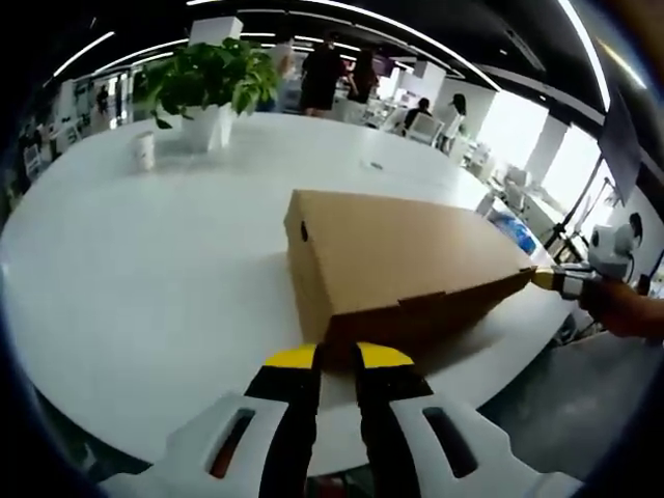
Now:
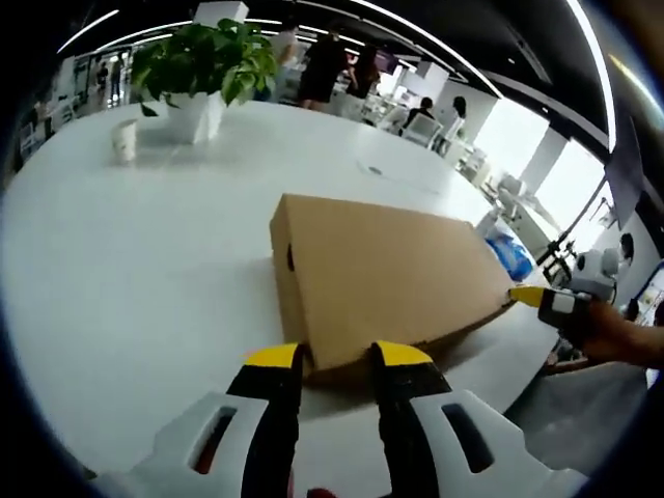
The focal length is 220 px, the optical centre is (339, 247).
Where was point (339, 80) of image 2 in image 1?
[339, 87]
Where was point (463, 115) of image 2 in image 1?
[463, 111]
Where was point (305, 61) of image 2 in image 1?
[304, 71]
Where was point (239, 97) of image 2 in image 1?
[247, 107]
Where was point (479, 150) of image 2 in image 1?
[483, 145]
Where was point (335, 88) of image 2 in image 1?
[336, 95]
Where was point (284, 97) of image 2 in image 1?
[287, 107]
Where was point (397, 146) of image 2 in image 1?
[401, 146]
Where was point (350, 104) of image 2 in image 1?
[352, 109]
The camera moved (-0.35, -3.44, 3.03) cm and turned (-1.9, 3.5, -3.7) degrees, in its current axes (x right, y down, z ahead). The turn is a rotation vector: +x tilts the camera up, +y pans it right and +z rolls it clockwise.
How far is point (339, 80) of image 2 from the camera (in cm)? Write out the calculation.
Match in image 1: (339, 87)
Lens distortion: too large to triangulate
Depth ~ 231.3 cm
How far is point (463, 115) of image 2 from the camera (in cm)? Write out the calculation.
Match in image 1: (463, 111)
Lens distortion: too large to triangulate
Depth ~ 253.8 cm
